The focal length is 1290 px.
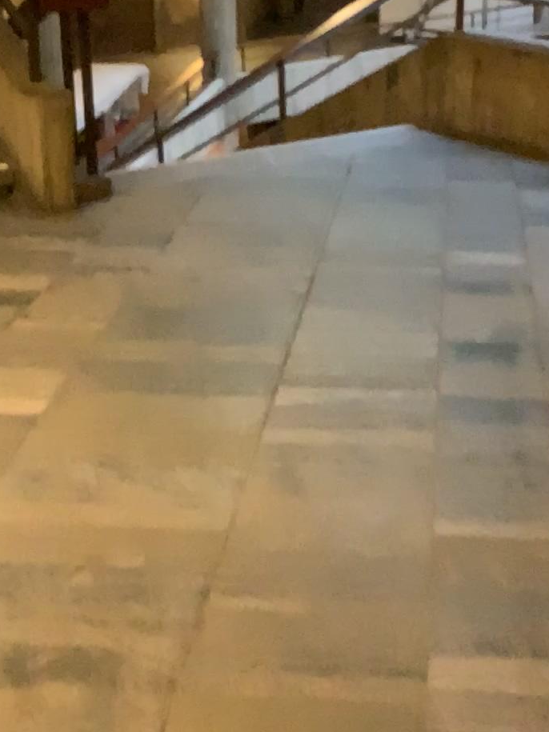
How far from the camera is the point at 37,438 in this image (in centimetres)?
338

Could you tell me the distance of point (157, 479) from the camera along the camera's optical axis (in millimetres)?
3153

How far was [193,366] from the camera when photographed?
149 inches

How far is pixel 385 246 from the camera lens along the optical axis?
465 centimetres

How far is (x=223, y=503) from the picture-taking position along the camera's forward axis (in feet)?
9.96

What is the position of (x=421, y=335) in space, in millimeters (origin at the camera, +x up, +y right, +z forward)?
(92, 450, 3942)

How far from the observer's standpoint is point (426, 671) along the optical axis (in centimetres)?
246

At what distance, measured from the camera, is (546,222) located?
4833mm

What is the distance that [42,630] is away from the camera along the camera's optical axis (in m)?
2.61

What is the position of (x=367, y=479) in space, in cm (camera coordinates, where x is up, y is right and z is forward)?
(-27, 22, 313)

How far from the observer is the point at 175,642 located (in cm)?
257
